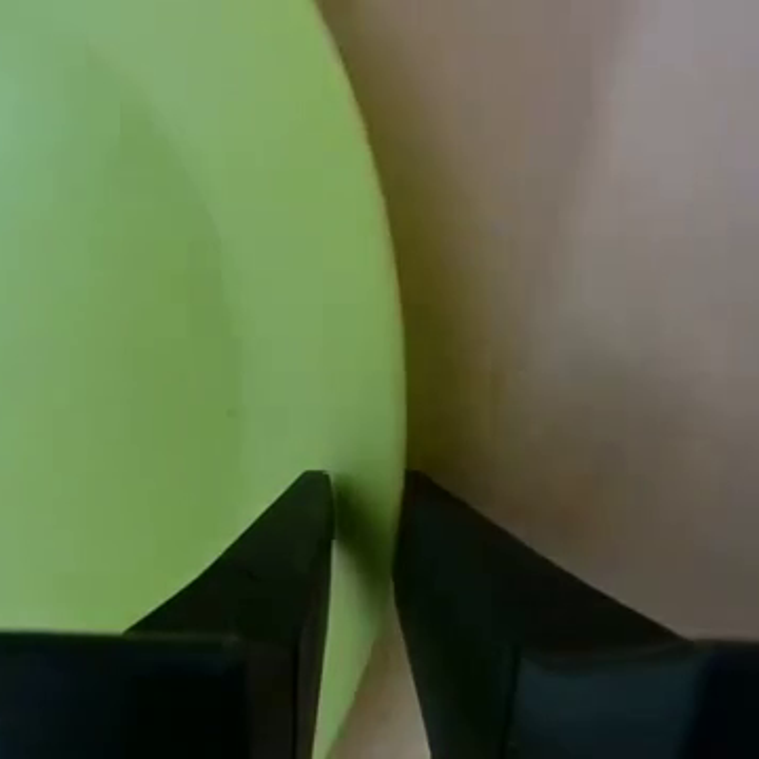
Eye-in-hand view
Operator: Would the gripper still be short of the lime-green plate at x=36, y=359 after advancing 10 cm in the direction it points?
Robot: No
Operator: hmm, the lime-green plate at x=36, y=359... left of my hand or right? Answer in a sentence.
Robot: With respect to the fingers, the lime-green plate at x=36, y=359 is located on the left.
